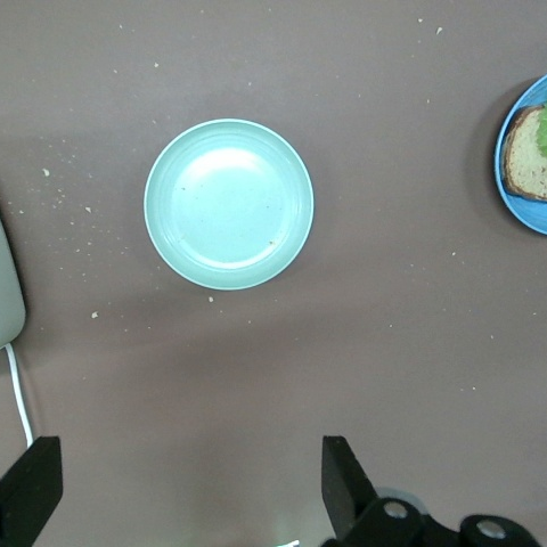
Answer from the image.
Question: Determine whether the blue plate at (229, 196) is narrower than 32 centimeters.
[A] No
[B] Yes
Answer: [B]

